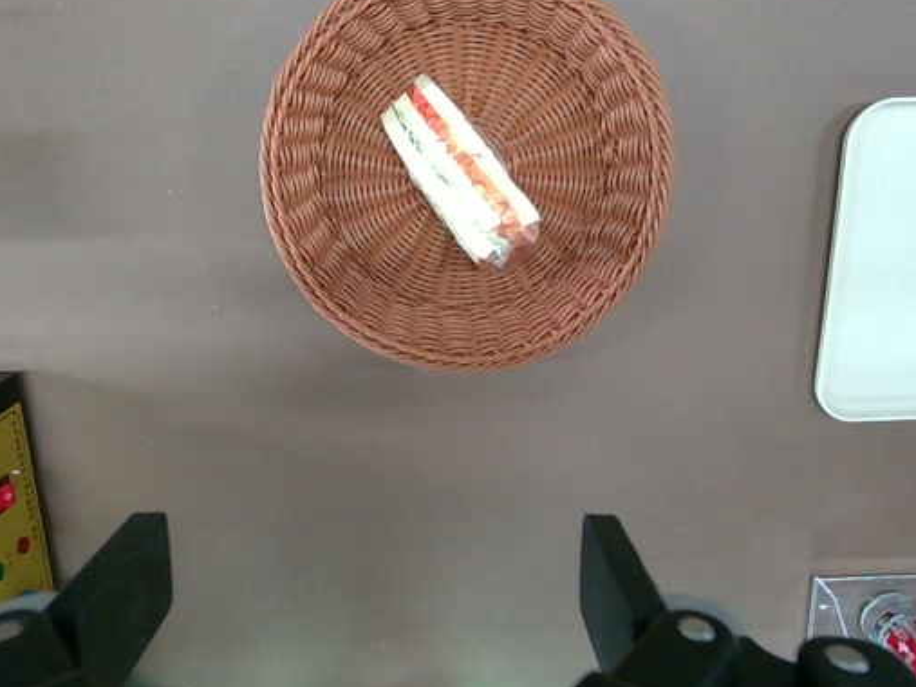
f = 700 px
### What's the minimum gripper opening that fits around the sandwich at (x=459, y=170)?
Roughly 0.053 meters

